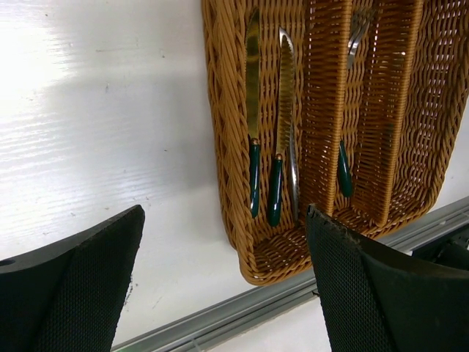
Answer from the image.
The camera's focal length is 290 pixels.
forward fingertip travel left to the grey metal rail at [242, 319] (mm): 19
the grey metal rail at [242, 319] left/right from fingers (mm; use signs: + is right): +16
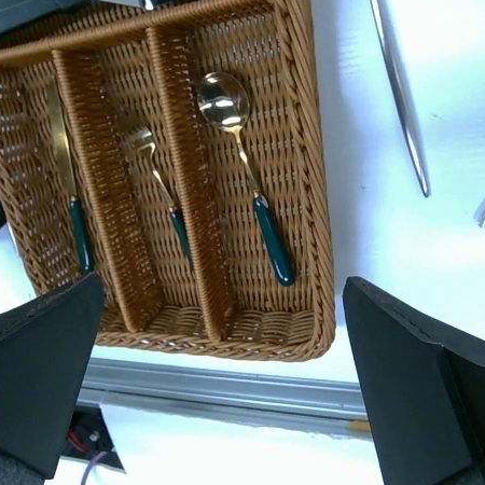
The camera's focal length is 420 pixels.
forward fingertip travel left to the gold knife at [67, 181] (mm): 222
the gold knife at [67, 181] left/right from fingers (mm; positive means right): -164
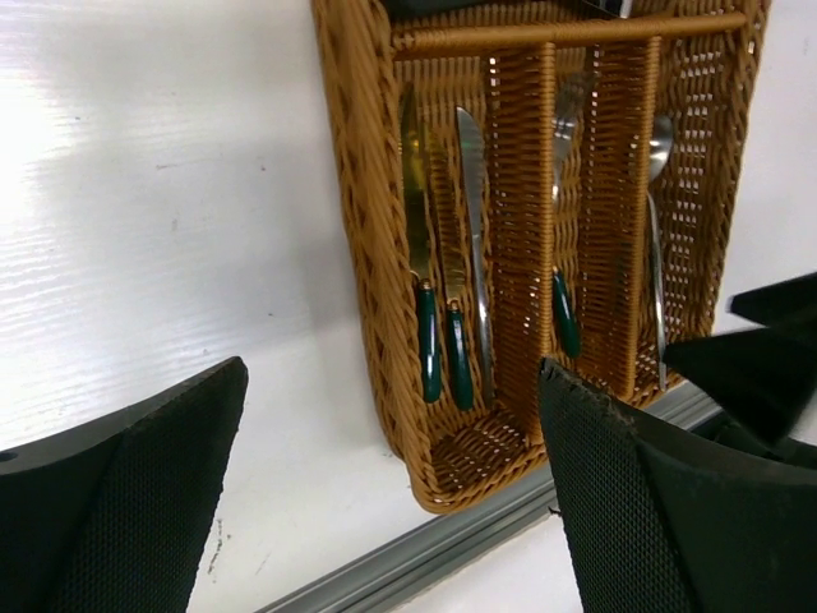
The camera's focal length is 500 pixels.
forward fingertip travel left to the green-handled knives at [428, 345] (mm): 103
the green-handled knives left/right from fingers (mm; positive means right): +18
